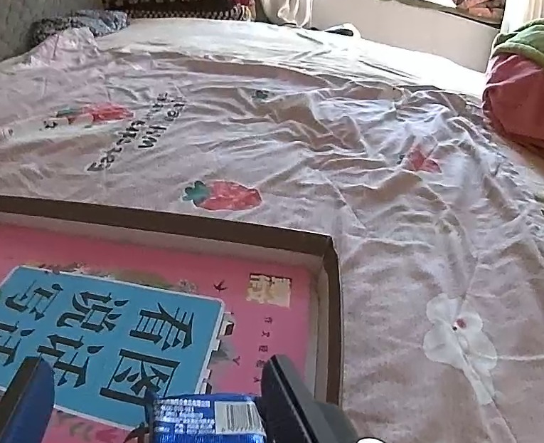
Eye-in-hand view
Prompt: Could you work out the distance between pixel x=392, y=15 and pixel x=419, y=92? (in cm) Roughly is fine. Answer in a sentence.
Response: Measured point to point, pixel x=392, y=15 and pixel x=419, y=92 are 208 centimeters apart.

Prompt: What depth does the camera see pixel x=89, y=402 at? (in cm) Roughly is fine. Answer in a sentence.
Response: Along the camera's viewing axis, pixel x=89, y=402 is 21 centimeters out.

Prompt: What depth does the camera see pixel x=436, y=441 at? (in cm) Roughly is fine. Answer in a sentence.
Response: From the viewpoint of this photo, pixel x=436, y=441 is 22 centimeters away.

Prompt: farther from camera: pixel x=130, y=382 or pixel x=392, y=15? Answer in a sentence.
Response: In terms of distance to the camera, between pixel x=130, y=382 and pixel x=392, y=15 the larger belongs to pixel x=392, y=15.

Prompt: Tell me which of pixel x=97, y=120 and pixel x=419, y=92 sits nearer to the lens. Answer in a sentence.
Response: When pixel x=97, y=120 and pixel x=419, y=92 are compared by distance to the camera, the closer is pixel x=97, y=120.

